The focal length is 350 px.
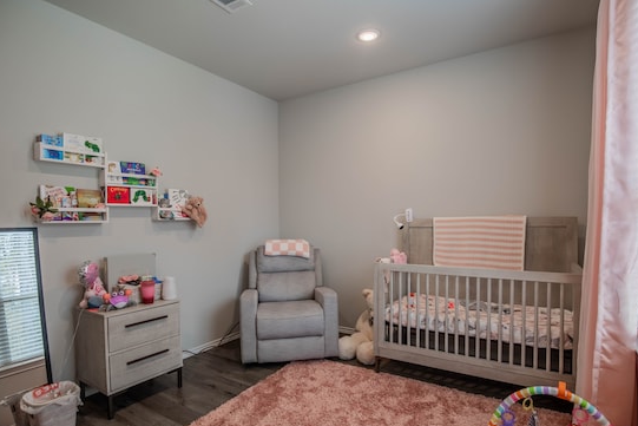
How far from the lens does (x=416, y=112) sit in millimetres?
3138

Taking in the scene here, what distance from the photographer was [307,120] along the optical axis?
12.3 ft

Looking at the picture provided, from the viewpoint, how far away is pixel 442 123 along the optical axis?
302 cm

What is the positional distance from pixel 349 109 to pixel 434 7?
4.42ft

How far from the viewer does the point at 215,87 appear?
3212 millimetres

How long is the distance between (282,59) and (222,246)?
5.68 feet

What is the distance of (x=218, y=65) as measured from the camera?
303 cm

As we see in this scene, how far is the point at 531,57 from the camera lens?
2.68m

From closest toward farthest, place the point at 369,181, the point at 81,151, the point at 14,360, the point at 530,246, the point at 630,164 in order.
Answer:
the point at 630,164
the point at 14,360
the point at 81,151
the point at 530,246
the point at 369,181

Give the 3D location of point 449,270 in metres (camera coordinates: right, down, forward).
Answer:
(0.87, 0.39, 2.31)

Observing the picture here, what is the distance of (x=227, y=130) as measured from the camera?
3332 mm

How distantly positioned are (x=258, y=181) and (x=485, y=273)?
2.39m

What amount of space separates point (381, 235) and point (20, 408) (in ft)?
9.11

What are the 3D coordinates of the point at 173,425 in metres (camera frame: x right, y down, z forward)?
(-0.82, 1.19, 1.90)

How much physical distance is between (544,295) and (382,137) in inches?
73.1

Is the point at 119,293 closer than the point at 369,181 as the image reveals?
Yes

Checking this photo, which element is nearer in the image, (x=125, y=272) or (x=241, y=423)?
(x=241, y=423)

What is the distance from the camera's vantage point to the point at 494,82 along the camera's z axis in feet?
9.24

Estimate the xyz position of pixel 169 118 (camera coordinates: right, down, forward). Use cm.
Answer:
(-121, -76, 281)

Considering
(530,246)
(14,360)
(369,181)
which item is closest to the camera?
(14,360)

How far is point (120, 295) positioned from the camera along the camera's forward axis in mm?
2153

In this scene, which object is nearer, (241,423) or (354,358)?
(241,423)

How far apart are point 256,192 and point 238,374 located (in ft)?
5.96
